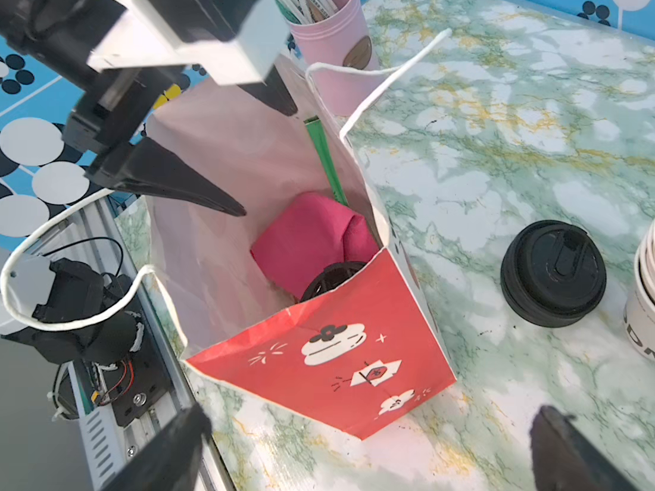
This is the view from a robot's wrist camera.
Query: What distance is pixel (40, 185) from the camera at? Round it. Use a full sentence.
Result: From the lens, pixel (40, 185) is about 71 centimetres away.
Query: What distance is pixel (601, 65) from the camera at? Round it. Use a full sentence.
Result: From the lens, pixel (601, 65) is about 48 centimetres away.
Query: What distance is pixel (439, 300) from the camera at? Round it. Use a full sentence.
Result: From the lens, pixel (439, 300) is about 44 centimetres away.
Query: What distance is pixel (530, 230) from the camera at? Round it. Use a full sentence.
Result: From the lens, pixel (530, 230) is about 37 centimetres away.
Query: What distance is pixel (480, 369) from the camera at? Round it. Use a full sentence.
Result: From the lens, pixel (480, 369) is about 39 centimetres away.
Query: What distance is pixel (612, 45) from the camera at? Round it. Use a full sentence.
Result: From the lens, pixel (612, 45) is about 49 centimetres away.
